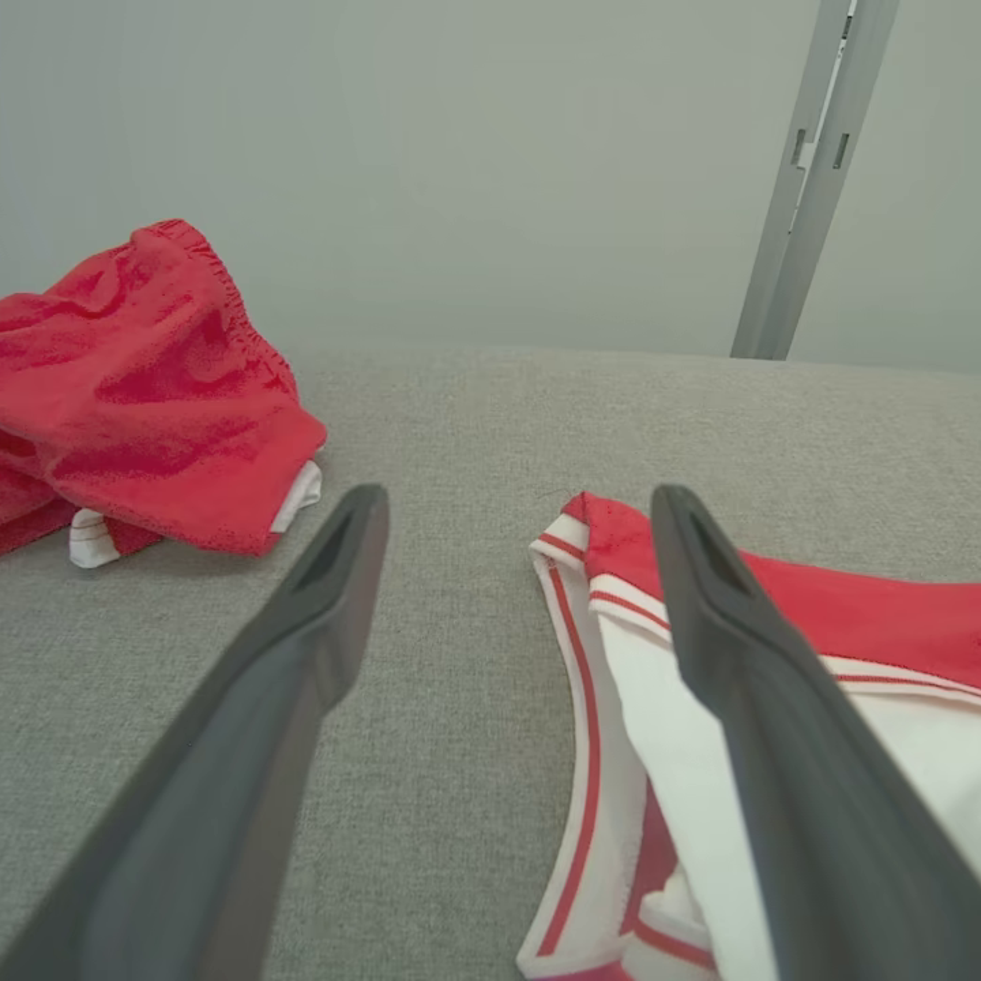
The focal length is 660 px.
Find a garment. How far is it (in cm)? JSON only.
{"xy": [98, 399], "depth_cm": 23.9}
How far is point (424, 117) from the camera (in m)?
0.659
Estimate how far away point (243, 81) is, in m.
0.637
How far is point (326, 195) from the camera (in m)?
0.696
